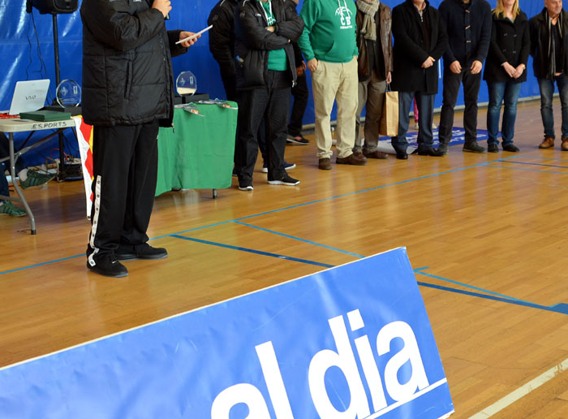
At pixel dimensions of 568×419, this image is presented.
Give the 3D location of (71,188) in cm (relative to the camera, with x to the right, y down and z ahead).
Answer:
(-185, -18, 741)

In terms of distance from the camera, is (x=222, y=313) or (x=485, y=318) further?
(x=485, y=318)

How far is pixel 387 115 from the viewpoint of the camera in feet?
27.3

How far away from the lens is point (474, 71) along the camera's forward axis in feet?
27.8

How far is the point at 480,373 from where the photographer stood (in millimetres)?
3141

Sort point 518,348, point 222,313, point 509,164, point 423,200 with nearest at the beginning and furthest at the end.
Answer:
point 222,313 → point 518,348 → point 423,200 → point 509,164

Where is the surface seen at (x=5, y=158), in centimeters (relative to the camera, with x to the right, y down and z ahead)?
(-201, -37, 615)

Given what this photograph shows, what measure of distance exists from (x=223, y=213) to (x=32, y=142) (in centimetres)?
296

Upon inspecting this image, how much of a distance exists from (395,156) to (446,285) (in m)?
4.68

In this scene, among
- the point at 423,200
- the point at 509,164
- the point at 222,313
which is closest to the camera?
the point at 222,313

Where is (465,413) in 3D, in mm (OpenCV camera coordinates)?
(597, 672, 2800)

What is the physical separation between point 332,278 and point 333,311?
98mm

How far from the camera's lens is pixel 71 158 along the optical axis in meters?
8.09

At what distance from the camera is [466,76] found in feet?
28.3

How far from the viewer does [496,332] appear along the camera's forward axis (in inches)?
140

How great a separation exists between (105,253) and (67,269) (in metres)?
0.32

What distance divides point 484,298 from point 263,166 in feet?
13.9

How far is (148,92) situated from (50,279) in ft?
3.71

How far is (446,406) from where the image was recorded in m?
2.72

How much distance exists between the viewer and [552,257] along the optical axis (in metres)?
4.74

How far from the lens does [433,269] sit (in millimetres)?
4545

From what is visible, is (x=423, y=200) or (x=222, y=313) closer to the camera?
(x=222, y=313)

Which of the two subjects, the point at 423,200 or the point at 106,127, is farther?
the point at 423,200
